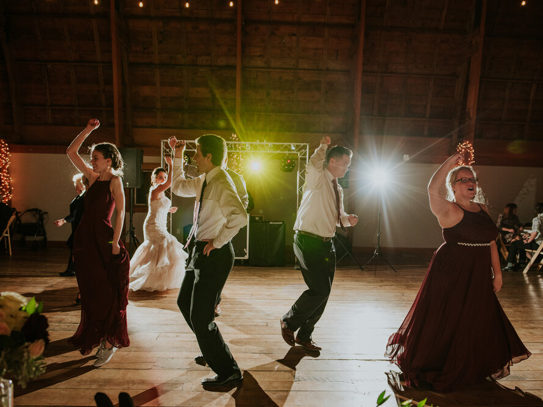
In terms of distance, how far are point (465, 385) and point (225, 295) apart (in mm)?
3170

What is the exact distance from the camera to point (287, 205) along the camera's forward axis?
391 inches

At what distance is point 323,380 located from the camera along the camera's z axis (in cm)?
262

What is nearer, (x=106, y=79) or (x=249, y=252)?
(x=249, y=252)

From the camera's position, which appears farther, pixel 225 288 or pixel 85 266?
pixel 225 288

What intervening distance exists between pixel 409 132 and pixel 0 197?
962 cm

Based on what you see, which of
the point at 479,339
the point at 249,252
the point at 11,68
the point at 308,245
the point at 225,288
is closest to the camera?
the point at 479,339

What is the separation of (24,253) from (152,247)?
479cm

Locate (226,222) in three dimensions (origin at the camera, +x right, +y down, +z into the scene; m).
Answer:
(-0.29, 0.12, 2.32)

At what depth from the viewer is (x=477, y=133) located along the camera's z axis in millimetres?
9353

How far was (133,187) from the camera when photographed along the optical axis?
6769 mm

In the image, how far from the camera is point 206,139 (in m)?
2.45

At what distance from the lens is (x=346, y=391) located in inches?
97.7

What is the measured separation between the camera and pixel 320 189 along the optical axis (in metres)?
3.12

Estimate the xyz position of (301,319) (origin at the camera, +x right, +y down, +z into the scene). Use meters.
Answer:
(0.27, 1.02, 3.11)

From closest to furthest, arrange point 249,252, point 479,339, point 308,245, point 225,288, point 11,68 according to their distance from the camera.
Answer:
point 479,339 → point 308,245 → point 225,288 → point 249,252 → point 11,68

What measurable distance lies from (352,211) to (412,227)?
1752 mm

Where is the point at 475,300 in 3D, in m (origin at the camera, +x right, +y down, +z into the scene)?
(1.45, 0.69, 2.47)

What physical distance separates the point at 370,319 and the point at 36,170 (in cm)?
912

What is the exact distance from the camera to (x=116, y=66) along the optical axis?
8.15 metres

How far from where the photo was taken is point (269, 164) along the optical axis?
9.88 meters

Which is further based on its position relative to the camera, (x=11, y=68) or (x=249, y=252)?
(x=11, y=68)

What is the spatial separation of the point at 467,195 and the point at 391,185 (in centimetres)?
710
